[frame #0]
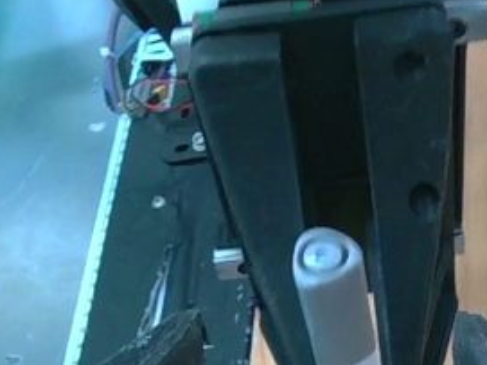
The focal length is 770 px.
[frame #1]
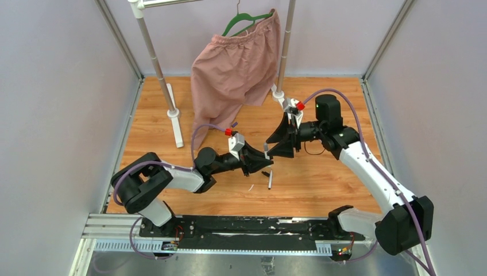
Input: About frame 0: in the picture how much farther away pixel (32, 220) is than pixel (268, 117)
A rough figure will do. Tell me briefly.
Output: Roughly 0.41 metres farther from the camera.
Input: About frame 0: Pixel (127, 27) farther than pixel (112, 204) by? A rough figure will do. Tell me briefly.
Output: Just about 0.11 metres.
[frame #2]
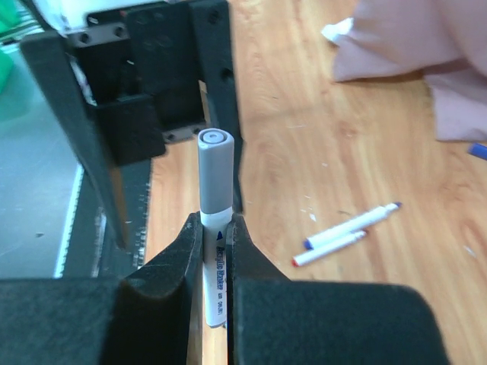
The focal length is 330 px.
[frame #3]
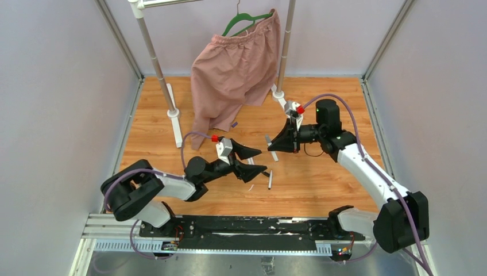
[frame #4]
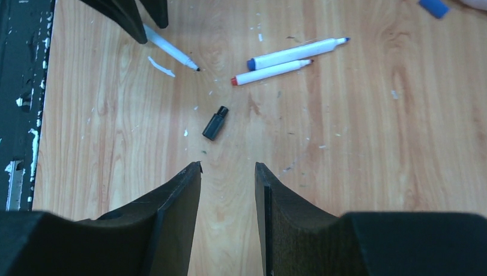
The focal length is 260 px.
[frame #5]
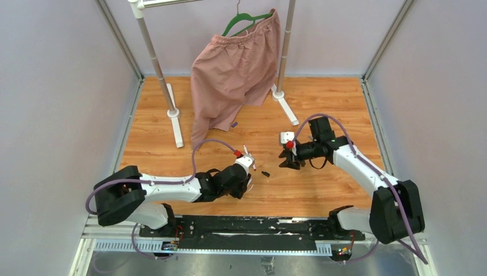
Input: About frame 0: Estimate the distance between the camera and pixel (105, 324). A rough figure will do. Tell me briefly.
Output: 0.51 metres.
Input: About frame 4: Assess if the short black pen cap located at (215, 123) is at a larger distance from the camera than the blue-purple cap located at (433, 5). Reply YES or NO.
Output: NO.
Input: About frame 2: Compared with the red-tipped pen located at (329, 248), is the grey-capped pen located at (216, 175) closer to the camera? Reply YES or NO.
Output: YES.
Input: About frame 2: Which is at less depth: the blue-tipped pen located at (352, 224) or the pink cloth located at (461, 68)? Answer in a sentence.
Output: The blue-tipped pen is in front.
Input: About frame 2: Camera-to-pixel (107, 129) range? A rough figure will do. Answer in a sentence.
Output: I'd estimate 0.21 metres.
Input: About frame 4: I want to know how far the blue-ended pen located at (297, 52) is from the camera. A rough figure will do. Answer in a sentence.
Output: I'd say 0.26 metres.
